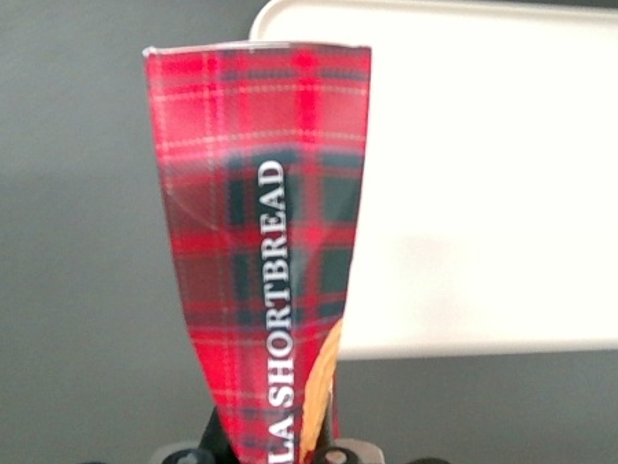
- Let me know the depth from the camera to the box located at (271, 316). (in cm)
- Close to 9.8 cm.
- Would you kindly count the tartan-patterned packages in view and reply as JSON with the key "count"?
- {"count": 1}
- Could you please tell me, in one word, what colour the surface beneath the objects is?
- Grey
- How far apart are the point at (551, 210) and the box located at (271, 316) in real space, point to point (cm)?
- The distance is about 39.8 cm.
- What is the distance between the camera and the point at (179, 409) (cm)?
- 42.4 cm, roughly.
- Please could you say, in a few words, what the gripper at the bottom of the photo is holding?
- The shortbread package
